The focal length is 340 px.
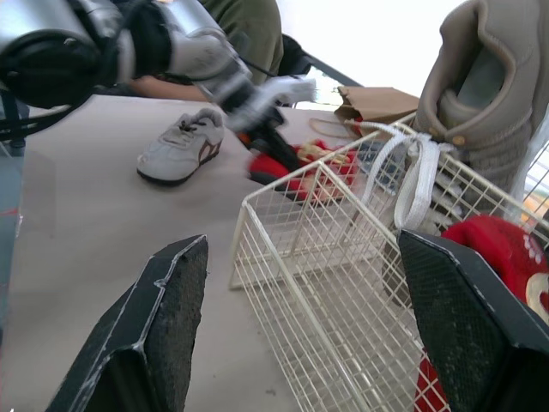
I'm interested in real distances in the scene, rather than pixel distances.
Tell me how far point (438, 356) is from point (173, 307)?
6.2cm

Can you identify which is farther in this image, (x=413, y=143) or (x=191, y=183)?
(x=191, y=183)

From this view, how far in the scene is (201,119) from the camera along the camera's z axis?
18.76 inches

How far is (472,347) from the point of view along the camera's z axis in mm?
65

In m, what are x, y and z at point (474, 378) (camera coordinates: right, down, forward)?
(0.039, 0.033, 0.064)

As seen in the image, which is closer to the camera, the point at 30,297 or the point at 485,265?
the point at 485,265

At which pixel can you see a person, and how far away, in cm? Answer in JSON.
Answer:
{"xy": [237, 33], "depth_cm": 84.5}

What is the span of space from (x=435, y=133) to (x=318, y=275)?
187 millimetres

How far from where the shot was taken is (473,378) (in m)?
0.065

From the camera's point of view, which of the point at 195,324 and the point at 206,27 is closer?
the point at 195,324

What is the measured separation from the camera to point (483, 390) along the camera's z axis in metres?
0.062

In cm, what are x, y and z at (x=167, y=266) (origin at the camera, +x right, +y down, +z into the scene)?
(-2.4, 1.3, 7.5)

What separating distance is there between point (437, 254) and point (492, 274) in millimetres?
12

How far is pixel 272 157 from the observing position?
1.312 feet

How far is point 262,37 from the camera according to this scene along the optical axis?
0.853 meters

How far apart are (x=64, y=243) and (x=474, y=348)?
361mm

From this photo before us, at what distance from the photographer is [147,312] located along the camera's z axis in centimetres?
6.3

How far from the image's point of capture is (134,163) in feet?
1.502
